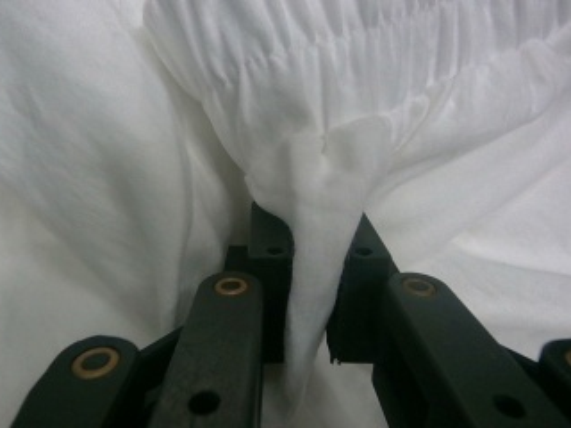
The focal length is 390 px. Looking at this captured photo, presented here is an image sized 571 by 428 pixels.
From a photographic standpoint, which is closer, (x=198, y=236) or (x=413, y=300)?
(x=413, y=300)

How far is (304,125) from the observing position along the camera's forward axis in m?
0.094

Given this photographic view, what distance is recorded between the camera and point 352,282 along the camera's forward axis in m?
0.078

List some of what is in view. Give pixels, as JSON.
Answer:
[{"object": "elastic band", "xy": [384, 57]}]

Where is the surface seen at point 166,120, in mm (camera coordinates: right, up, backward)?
(-31, 24, -99)

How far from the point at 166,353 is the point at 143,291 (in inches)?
1.37

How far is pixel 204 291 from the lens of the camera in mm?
70

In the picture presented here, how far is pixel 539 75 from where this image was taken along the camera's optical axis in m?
0.122

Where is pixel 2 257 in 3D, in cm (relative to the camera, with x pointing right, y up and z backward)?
(-7.3, -1.1, -9.5)

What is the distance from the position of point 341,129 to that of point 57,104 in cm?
7.1

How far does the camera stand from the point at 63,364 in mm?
55

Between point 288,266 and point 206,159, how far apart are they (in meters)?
0.041

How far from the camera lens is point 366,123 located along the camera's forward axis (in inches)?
3.83

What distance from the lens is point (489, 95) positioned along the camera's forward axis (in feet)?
0.372

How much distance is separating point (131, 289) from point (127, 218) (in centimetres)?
1.8

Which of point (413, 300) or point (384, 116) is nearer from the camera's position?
point (413, 300)

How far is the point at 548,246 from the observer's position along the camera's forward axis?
0.125 m

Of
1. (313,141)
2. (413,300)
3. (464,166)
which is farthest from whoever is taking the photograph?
(464,166)
